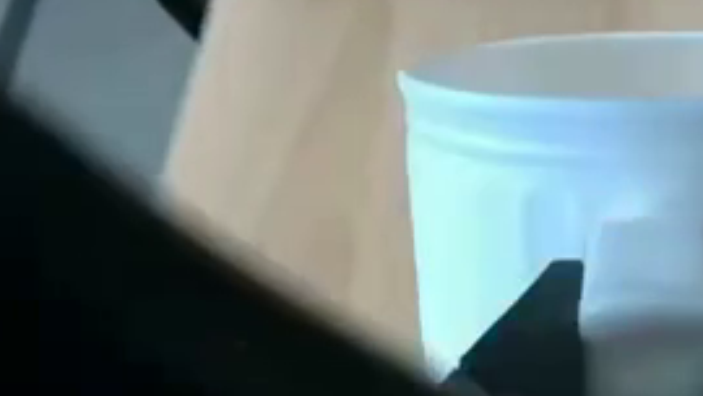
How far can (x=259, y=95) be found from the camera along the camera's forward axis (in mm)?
329

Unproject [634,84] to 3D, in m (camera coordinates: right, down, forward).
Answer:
(0.061, -0.024, 0.174)

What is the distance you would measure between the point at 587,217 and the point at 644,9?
7.46 inches

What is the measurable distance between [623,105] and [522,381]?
0.055m

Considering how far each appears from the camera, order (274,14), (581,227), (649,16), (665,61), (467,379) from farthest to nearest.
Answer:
1. (274,14)
2. (649,16)
3. (665,61)
4. (581,227)
5. (467,379)

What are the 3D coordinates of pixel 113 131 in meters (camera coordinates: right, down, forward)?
(-0.428, -0.126, 1.701)

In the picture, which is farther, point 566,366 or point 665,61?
point 665,61

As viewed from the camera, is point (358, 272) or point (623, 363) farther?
point (358, 272)

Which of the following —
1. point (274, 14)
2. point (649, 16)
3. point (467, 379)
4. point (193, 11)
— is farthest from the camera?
point (193, 11)

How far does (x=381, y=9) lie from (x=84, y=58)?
62.51 inches

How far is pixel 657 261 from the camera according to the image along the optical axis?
9.2 cm

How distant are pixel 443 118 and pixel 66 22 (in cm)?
187.3

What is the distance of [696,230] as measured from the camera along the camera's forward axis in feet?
0.339

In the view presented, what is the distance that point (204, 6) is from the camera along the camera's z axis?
54.4 centimetres

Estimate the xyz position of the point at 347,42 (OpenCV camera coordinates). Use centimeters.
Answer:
(-0.1, -5.8, 32.3)

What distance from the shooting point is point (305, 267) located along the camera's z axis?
0.293 metres

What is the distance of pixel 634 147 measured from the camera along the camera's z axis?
0.367 ft

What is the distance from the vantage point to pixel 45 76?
182.7cm

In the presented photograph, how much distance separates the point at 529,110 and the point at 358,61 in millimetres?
205

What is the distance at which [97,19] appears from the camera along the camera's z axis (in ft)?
6.036

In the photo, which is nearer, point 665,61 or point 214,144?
point 665,61

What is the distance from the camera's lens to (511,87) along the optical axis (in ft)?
0.566
